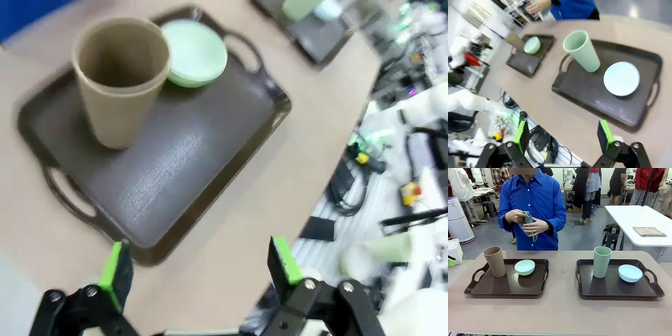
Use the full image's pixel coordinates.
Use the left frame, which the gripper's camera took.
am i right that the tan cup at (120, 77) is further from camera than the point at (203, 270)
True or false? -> false
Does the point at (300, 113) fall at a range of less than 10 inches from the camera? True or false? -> false
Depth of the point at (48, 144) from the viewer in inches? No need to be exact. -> ~11 inches
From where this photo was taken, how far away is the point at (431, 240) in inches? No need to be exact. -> ~32 inches
